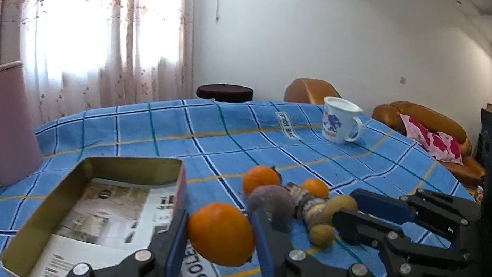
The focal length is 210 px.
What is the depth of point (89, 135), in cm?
38.3
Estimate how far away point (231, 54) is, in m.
2.35
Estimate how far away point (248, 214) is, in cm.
21.6
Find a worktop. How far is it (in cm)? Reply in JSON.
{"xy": [348, 146], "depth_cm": 45.2}
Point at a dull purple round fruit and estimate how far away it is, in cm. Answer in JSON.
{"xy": [270, 202], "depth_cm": 20.2}
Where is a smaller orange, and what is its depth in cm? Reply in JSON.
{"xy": [316, 188], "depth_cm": 24.8}
